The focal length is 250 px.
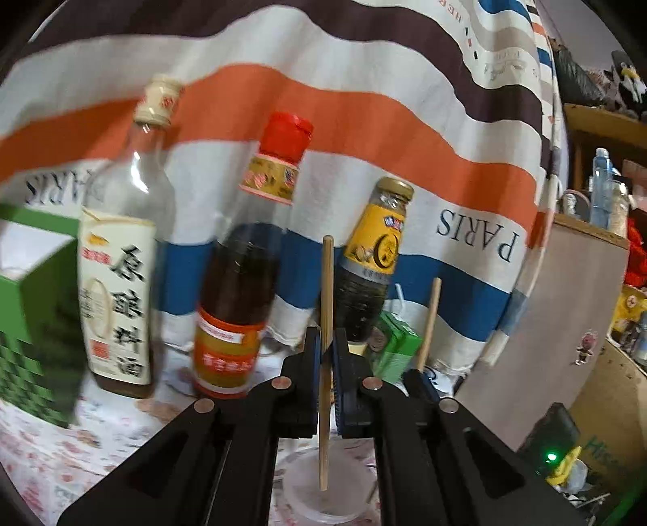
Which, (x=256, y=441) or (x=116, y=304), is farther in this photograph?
(x=116, y=304)

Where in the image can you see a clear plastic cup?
[324, 502]

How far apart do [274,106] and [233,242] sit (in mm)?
116

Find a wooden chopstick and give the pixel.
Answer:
(326,291)

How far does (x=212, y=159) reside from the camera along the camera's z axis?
15.5cm

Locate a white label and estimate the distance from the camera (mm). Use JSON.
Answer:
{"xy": [121, 251], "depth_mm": 121}

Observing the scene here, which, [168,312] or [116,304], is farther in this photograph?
[168,312]

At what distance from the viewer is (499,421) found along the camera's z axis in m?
0.273

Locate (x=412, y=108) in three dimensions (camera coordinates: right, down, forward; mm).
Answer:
(85, -152, 186)

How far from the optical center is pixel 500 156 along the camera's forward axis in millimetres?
222

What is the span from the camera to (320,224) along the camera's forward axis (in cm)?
21.3

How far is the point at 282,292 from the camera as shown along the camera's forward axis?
0.237m

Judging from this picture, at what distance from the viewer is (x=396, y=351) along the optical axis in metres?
0.261

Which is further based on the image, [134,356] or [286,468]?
[286,468]

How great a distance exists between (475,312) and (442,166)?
0.174 m

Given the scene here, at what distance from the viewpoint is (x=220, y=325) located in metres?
0.175

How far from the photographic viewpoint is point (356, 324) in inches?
8.57

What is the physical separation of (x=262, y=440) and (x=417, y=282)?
0.301 metres

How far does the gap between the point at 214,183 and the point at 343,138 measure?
0.373 feet

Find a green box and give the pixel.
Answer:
(32, 316)

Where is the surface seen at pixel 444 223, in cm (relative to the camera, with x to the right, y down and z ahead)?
(16.0, -6.1, 29.5)
